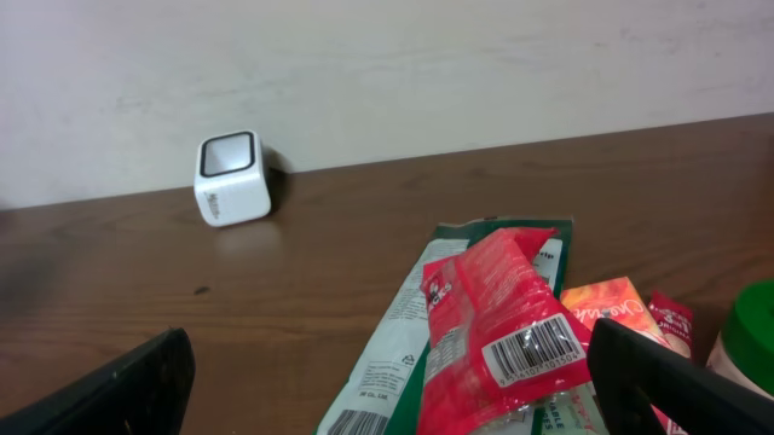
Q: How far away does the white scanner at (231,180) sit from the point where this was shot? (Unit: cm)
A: approx. 48.5 centimeters
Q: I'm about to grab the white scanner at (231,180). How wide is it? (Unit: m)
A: approx. 0.091 meters
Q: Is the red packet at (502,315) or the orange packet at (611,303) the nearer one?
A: the red packet
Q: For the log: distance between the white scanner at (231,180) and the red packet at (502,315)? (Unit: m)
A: approx. 0.390 meters
